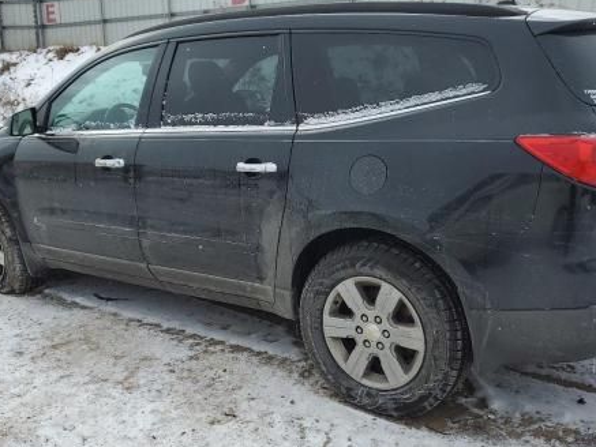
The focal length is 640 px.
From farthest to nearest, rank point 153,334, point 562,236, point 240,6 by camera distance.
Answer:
point 240,6 > point 153,334 > point 562,236

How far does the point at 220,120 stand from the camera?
128 inches

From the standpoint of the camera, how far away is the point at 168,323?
12.8 feet

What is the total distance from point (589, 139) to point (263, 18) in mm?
1707

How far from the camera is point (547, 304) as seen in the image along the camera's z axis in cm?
237

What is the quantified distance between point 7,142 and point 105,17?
18560 mm

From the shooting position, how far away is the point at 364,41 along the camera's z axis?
2847 millimetres

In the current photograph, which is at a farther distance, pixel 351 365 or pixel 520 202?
pixel 351 365

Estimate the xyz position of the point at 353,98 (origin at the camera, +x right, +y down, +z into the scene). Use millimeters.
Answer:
(248, -553, 2828)

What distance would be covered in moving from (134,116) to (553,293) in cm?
240

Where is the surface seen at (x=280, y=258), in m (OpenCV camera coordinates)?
(-0.08, 0.16, 3.02)

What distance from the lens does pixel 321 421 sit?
9.18 ft

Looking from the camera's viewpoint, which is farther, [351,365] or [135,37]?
[135,37]

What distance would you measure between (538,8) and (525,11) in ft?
0.42

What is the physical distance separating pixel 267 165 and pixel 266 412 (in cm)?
112

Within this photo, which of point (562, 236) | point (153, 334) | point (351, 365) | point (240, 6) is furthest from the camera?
point (240, 6)

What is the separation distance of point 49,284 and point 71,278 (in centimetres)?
17

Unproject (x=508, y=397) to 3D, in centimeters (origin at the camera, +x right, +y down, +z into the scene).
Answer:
(98, 81, 295)

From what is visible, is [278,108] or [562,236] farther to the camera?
[278,108]

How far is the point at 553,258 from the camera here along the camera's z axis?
7.59ft

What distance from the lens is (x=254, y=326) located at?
3844 millimetres

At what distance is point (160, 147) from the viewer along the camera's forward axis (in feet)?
11.2

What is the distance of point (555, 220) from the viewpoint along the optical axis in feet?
7.48
